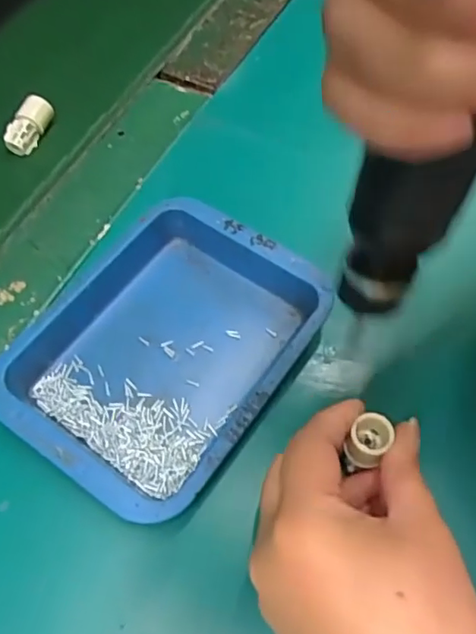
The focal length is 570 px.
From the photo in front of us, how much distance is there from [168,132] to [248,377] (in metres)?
0.189

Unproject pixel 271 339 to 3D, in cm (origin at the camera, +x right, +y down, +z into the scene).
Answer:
(1.8, 1.2, 31.1)

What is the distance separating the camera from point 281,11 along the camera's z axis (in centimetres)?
45.4

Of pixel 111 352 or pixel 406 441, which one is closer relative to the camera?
pixel 406 441

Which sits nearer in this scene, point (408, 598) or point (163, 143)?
point (408, 598)

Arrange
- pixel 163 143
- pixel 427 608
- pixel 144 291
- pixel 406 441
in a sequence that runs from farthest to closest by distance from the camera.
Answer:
pixel 163 143
pixel 144 291
pixel 406 441
pixel 427 608

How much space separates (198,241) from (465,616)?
0.230m

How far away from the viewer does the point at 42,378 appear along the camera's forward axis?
29.8 cm

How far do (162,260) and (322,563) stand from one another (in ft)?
0.657

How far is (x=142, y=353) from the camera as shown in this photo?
305 millimetres

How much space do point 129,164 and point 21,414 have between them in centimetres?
18.6

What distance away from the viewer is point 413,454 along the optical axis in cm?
24.1

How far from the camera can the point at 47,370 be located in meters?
0.301

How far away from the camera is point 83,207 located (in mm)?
357

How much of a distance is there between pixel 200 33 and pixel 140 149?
0.422ft

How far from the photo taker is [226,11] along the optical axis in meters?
0.454

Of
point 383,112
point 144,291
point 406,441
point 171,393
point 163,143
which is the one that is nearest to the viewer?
point 383,112

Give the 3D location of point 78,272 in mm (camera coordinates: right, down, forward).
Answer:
(-94, -26, 335)

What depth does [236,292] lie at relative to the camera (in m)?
0.324

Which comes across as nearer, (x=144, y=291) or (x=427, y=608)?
(x=427, y=608)

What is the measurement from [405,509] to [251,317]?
0.137 m

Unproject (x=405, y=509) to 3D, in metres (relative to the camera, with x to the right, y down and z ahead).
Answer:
(0.064, 0.074, 0.216)

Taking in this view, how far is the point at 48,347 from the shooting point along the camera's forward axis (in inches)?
11.99
